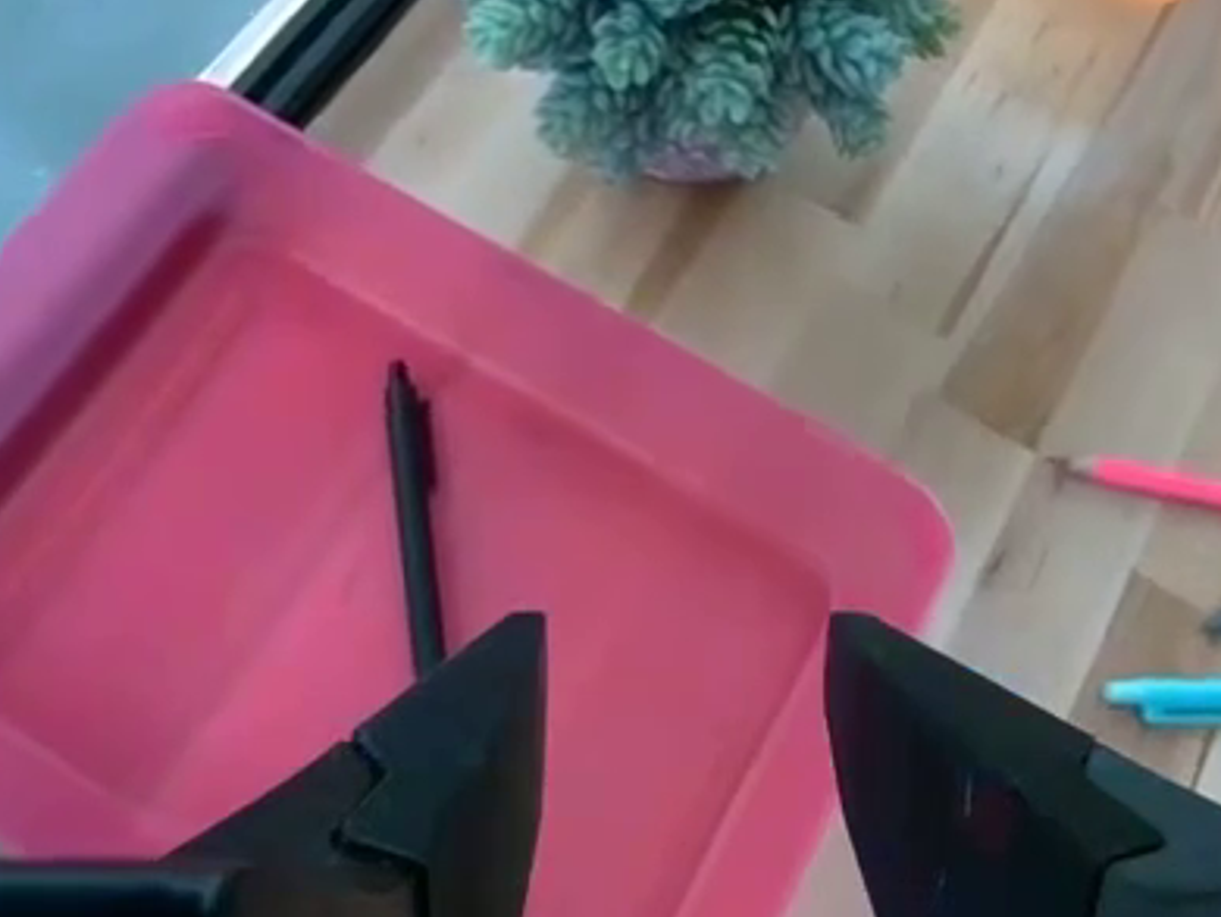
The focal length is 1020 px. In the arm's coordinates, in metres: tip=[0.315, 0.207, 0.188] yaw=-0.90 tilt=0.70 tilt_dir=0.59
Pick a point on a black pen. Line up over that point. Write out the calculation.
Black pen: at (411, 461)
Going straight down, the gripper lands at: (603, 785)
Error right in the image ≈ -0.061 m
Error up in the image ≈ 0.097 m
Image right, in the arm's axes = (cos(yaw), sin(yaw)) = (cos(-0.90), sin(-0.90)) = (0.622, -0.783)
Image up, in the arm's axes = (-sin(yaw), cos(yaw)) = (0.783, 0.622)
Move = error right × image right + error up × image up = -0.061 × (0.622, -0.783) + 0.097 × (0.783, 0.622) = (0.038, 0.108) m
Goal = tip + move = (0.315, 0.207) + (0.038, 0.108) = (0.353, 0.315) m
Length of the move = √(0.038² + 0.108²) = 0.114 m
Lined up before the move (within 0.02 m)? 0.114 ≥ 0.02, so no
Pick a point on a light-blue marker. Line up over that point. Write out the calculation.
Light-blue marker: at (1178, 699)
Going straight down, the gripper lands at: (603, 785)
Error right in the image ≈ 0.179 m
Error up in the image ≈ 0.025 m
Image right, in the arm's axes = (cos(yaw), sin(yaw)) = (cos(-0.90), sin(-0.90)) = (0.622, -0.783)
Image up, in the arm's axes = (-sin(yaw), cos(yaw)) = (0.783, 0.622)
Move = error right × image right + error up × image up = 0.179 × (0.622, -0.783) + 0.025 × (0.783, 0.622) = (0.131, -0.125) m
Goal = tip + move = (0.315, 0.207) + (0.131, -0.125) = (0.446, 0.082) m
Length of the move = √(0.131² + (-0.125)²) = 0.181 m
Lined up before the move (within 0.02 m)? 0.181 ≥ 0.02, so no
